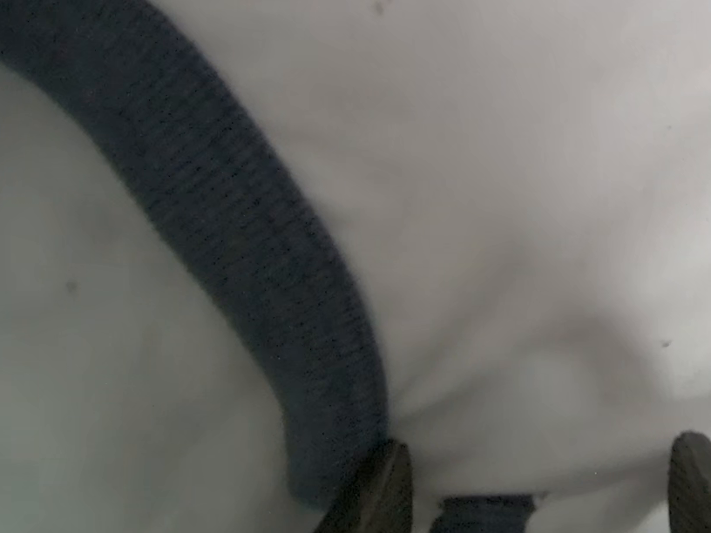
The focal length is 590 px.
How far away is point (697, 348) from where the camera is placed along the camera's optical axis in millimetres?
92

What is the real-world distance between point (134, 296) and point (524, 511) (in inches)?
2.73

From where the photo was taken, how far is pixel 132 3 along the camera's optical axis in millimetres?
91

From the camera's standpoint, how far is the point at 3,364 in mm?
108

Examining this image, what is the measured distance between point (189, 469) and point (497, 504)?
0.049m

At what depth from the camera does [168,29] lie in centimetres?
9.1

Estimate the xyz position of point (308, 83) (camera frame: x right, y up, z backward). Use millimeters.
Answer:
(-6, 26, -91)

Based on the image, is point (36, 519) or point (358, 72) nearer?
point (358, 72)

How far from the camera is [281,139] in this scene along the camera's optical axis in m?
0.094

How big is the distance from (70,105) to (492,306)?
0.219 feet

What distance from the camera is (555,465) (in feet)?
0.333

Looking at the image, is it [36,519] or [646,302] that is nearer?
[646,302]

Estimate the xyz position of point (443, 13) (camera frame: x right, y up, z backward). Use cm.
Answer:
(1.3, 3.6, -8.5)

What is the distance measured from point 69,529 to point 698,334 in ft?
0.333

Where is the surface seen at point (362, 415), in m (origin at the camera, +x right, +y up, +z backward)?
(0.003, -0.021, -0.100)

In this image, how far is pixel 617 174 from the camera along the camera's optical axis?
0.286ft

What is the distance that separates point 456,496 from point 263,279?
4.7cm

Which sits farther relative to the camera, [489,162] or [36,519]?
[36,519]

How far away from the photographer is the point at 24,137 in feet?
0.324

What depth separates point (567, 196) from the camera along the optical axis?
0.294 ft

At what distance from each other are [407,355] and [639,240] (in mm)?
42
